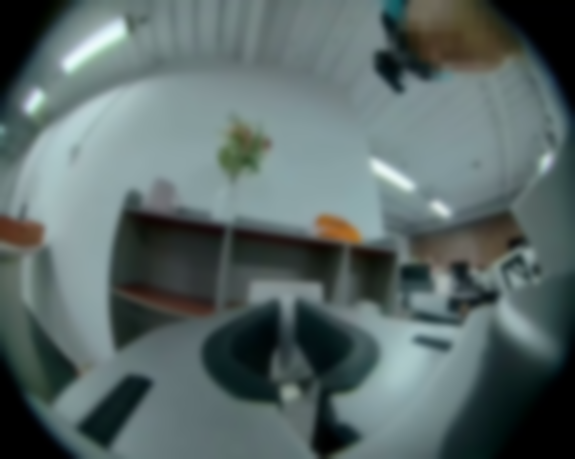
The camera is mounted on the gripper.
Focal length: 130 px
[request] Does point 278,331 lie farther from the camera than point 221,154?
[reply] no
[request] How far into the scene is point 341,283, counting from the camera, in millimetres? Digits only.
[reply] 347
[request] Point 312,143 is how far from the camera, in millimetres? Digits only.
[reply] 595
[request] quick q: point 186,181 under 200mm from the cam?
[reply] no
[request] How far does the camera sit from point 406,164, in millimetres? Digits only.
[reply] 1832
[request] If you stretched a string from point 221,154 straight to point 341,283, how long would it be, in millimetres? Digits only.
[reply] 470
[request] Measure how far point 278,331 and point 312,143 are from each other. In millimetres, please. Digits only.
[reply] 728
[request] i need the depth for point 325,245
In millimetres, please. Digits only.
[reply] 409
